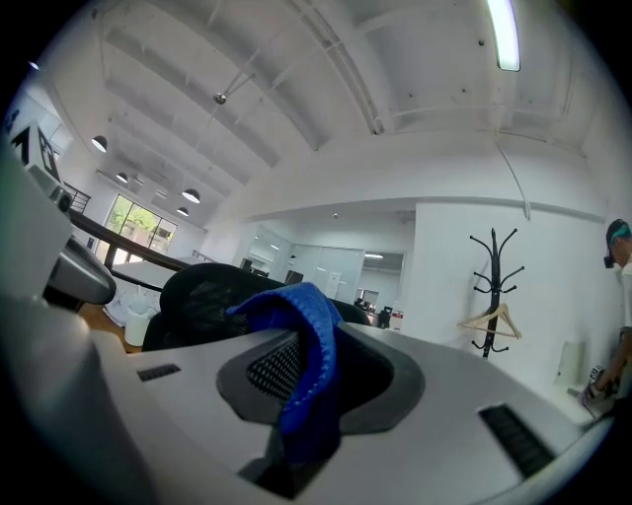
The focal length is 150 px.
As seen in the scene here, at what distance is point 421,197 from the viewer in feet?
3.802

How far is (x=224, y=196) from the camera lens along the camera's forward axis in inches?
183.76

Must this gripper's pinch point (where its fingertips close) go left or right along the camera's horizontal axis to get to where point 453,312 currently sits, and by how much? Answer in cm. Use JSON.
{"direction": "right", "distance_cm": 91.9}

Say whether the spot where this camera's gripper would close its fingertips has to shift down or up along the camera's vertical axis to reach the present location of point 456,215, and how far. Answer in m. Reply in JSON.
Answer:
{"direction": "up", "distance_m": 0.345}

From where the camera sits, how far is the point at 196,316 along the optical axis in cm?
18.8

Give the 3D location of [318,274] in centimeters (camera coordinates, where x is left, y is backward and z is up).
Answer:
(2.3, -388.1, -62.9)

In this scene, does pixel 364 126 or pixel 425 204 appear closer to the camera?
pixel 425 204

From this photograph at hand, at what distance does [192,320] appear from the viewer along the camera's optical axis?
0.186 m

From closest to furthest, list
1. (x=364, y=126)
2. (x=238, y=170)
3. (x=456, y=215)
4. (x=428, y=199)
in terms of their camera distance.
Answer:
(x=456, y=215)
(x=428, y=199)
(x=364, y=126)
(x=238, y=170)

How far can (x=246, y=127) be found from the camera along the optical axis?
249.6 centimetres

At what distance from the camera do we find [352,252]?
3.593m

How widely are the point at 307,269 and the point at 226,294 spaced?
394.5 centimetres

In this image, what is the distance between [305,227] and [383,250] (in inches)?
96.75

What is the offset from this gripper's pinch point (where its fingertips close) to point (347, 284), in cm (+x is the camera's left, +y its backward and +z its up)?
(-64.8, -326.0, -72.9)

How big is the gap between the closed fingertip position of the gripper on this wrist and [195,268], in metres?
0.240

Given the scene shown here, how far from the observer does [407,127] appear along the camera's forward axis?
150.6 cm

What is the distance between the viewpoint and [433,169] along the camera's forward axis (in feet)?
3.823

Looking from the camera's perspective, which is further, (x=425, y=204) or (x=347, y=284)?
(x=347, y=284)

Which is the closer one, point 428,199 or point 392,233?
point 428,199

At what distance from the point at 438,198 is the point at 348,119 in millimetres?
1912

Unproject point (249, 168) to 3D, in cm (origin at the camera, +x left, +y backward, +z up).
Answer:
(192.6, -359.0, 227.9)

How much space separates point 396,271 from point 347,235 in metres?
1.486

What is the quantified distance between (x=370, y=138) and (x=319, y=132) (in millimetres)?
1023

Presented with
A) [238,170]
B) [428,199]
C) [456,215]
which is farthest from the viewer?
[238,170]

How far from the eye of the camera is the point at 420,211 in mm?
1172

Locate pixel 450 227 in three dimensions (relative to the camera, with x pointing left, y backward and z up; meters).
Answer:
(-1.058, -0.969, 0.189)

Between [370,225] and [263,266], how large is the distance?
3.192m
